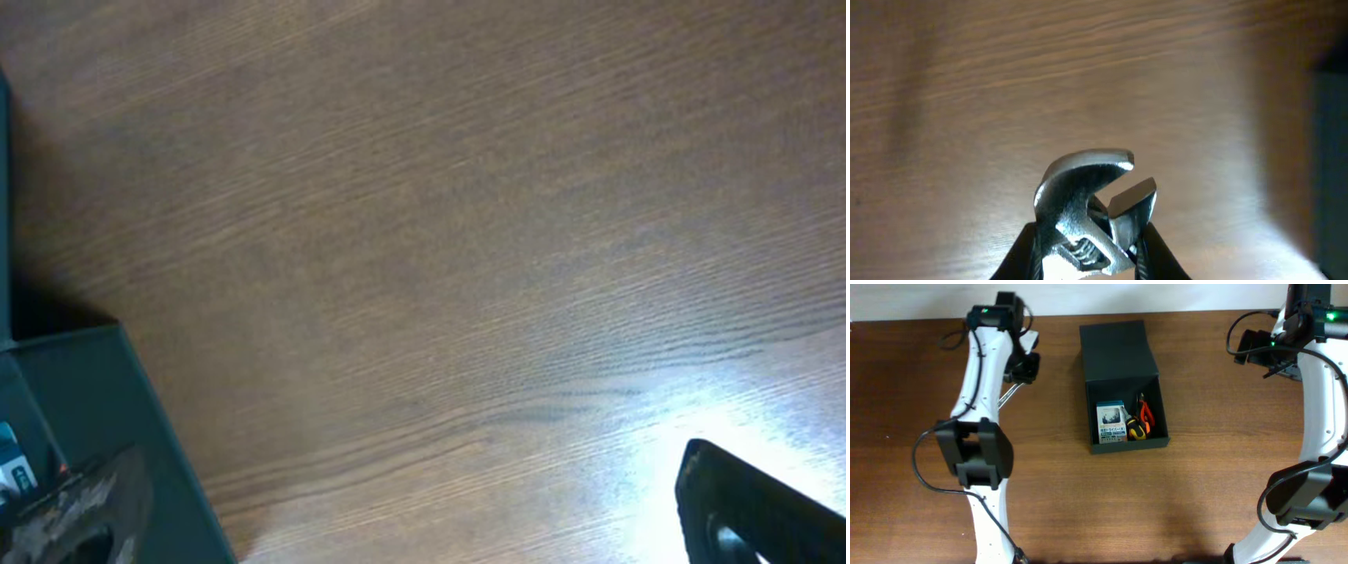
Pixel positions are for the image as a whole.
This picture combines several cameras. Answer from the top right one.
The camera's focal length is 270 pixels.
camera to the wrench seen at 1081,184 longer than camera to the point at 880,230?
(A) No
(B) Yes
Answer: (A)
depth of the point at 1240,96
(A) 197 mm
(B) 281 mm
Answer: (A)
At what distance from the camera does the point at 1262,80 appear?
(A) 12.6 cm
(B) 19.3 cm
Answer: (B)
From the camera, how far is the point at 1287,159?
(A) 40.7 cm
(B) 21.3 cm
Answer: (B)
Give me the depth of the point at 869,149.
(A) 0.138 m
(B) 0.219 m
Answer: (B)
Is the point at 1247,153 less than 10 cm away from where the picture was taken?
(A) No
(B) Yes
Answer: (A)
